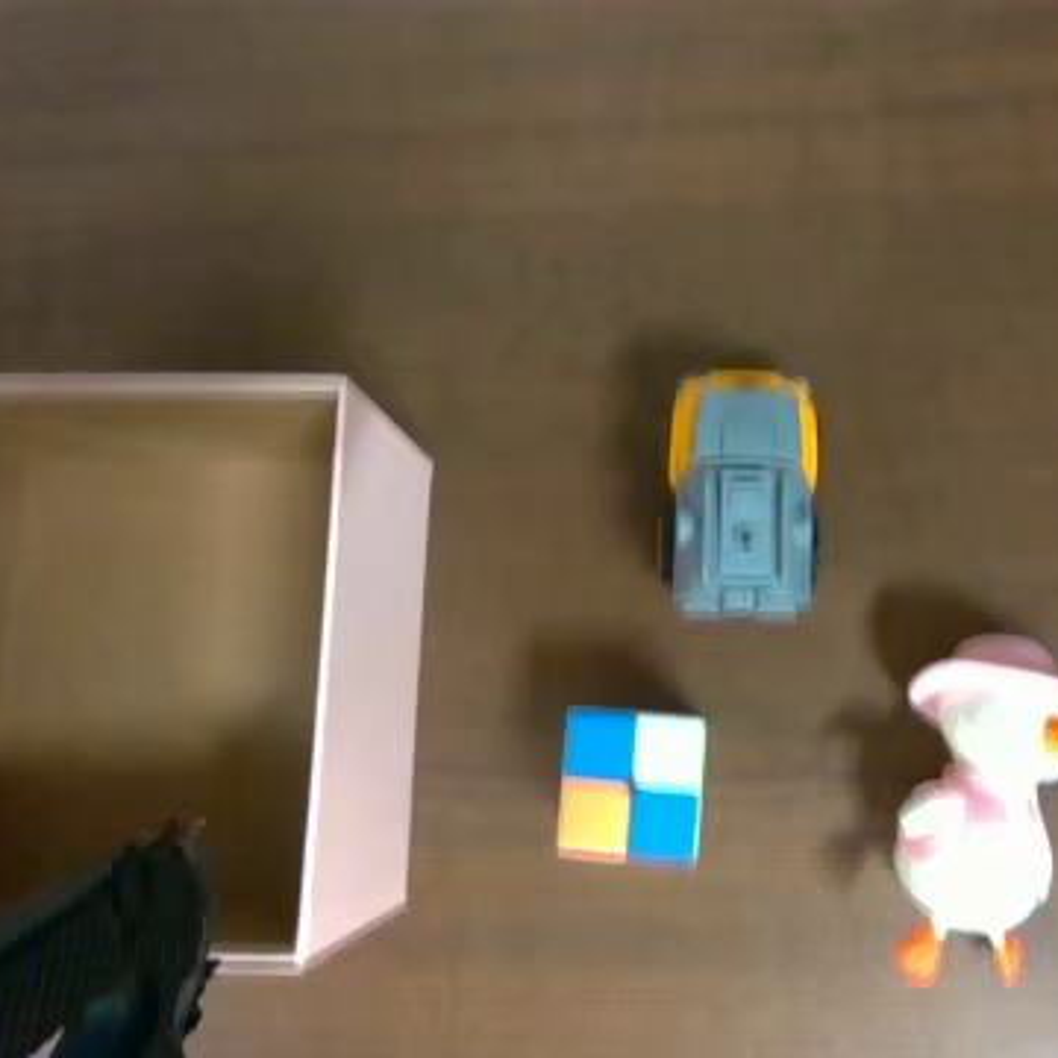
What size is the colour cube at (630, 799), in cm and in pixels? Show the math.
Actual size ~ 5.2 cm
Endpoints: (627, 860), (636, 711)
Size in pixels = sqrt((636 - 627)**2 + (860 - 711)**2) = 149 px
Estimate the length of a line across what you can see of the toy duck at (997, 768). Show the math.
Actual size ~ 10.8 cm
Endpoints: (982, 935), (1009, 637)
Size in pixels = sqrt((1009 - 982)**2 + (935 - 637)**2) = 299 px
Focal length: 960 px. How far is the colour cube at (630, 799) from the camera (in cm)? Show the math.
Depth = focal length * actual size / size in pixels = 960 * 5.2 / 149 = 33.5 cm
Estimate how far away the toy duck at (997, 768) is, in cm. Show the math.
Depth = focal length * actual size / size in pixels = 960 * 10.8 / 299 = 34.7 cm
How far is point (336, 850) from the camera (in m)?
0.306
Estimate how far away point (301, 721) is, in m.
0.398
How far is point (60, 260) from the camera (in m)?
0.449
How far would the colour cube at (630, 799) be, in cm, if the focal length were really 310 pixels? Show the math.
Depth = focal length * actual size / size in pixels = 310 * 5.2 / 149 = 10.8 cm
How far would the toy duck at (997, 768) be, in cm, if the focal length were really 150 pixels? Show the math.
Depth = focal length * actual size / size in pixels = 150 * 10.8 / 299 = 5.4 cm
